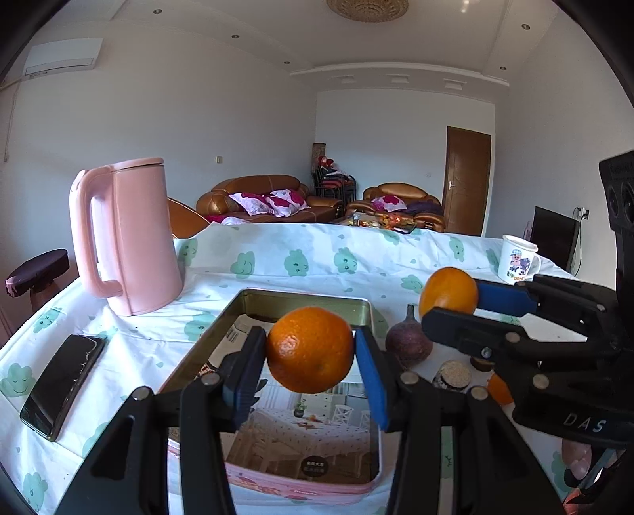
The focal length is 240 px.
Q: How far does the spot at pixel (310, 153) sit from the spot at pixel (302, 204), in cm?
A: 187cm.
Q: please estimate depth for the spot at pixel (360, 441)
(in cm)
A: 15cm.
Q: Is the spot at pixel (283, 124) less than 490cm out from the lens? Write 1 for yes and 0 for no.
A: 1
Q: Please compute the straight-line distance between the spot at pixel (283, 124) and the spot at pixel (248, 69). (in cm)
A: 120cm.
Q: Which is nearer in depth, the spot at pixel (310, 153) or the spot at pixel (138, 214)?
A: The spot at pixel (138, 214).
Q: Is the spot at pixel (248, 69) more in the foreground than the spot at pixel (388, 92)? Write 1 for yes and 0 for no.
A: 1
